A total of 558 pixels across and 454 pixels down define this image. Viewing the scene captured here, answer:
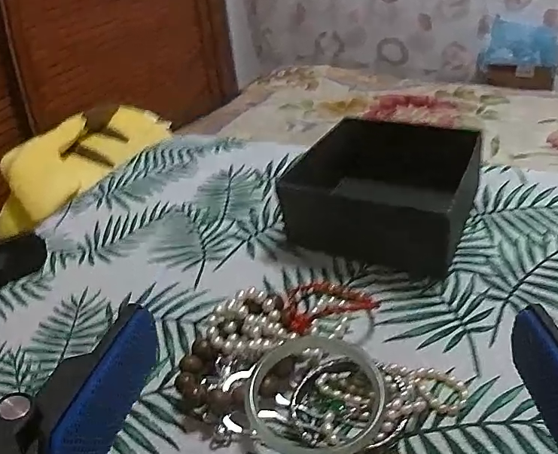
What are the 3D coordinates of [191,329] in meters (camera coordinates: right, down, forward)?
(-0.060, 0.069, 0.305)

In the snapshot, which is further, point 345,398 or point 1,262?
point 345,398

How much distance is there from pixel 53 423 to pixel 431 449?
18.9 cm

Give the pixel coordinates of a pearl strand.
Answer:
(254, 317)

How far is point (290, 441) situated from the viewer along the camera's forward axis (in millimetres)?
224

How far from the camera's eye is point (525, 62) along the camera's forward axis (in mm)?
1707

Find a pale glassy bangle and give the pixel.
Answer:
[314, 403]

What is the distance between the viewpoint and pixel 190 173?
1.639 ft

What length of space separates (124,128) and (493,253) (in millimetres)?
714

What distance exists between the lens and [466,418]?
0.214 m

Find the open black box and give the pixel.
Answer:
[381, 195]

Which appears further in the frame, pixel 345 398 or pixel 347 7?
pixel 347 7

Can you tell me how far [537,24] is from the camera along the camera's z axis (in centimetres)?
171.9

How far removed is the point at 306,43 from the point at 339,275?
7.159 ft

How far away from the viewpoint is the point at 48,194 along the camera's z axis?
0.662 metres

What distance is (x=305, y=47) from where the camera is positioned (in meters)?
2.290

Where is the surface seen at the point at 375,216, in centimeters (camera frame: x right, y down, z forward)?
(6.3, -0.6, 30.2)

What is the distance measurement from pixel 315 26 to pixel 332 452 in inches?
90.60

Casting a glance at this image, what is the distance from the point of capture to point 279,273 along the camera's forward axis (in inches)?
13.38

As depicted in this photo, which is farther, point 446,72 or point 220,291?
point 446,72
